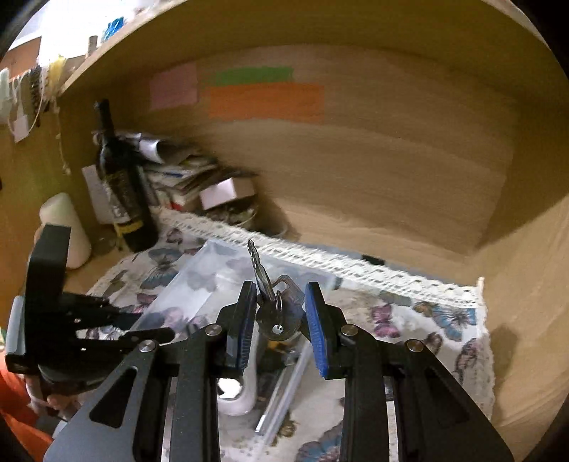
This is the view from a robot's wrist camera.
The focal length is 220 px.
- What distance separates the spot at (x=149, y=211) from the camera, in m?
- Estimated at 0.363 m.
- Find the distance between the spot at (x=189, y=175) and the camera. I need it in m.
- 0.327 m.
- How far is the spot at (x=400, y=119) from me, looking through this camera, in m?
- 0.241 m, roughly.
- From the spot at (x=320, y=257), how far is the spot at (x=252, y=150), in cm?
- ~21.7 cm
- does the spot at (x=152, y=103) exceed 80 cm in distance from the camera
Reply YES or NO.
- NO
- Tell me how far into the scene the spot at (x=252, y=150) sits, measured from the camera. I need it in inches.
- 14.4 in or so.
